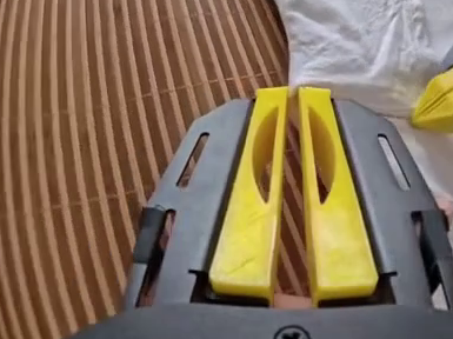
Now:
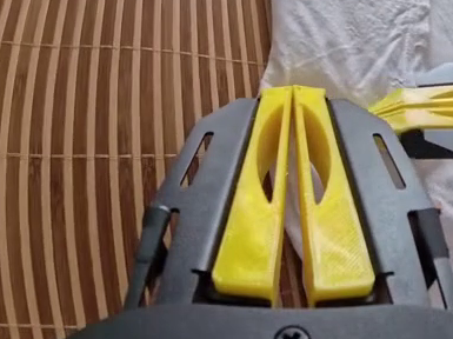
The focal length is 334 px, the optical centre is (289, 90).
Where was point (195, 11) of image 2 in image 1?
[212, 45]
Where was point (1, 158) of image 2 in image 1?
[84, 205]
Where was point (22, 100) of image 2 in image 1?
[90, 155]
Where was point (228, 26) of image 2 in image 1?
[243, 50]
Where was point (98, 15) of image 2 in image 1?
[133, 71]
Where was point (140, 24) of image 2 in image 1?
[170, 68]
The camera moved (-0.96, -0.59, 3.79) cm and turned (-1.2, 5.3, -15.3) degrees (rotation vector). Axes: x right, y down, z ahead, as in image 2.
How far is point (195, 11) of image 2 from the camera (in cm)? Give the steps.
Same point in image 1: (212, 45)
Lens distortion: small
Without the rotation = (212, 45) rotated by (1.2, -5.3, 15.3) degrees = (195, 13)
Parallax in y = 13 − 11 = 2 px, too small to triangulate
Estimated depth ≈ 24.1 cm
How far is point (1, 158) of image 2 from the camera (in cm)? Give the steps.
Same point in image 1: (84, 205)
Lens distortion: too large to triangulate
Estimated depth ≈ 14.7 cm
